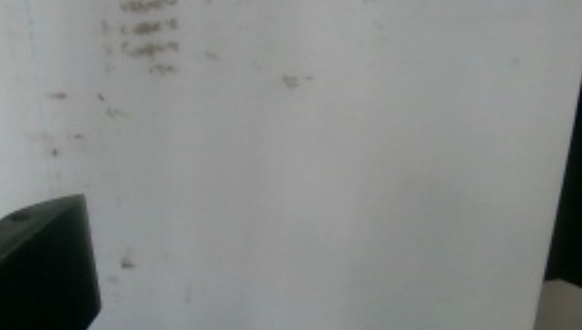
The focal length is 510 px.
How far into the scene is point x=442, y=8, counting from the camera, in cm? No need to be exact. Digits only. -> 27
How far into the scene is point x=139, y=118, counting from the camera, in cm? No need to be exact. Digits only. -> 28
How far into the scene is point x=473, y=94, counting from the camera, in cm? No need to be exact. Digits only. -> 28
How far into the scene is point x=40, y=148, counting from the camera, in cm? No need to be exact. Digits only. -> 28
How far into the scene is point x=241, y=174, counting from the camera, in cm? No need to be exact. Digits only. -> 29
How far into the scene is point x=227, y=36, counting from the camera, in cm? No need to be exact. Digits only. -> 27
